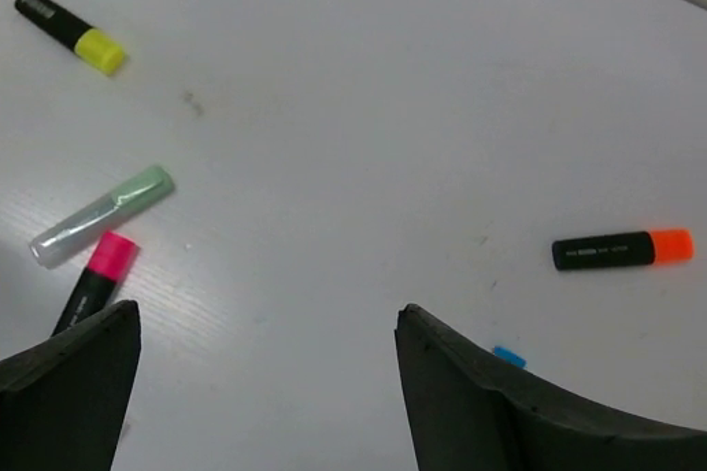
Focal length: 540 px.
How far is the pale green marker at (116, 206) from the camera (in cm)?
41.8
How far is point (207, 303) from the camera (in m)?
0.412
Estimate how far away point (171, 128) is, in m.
0.442
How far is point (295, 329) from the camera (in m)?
0.409
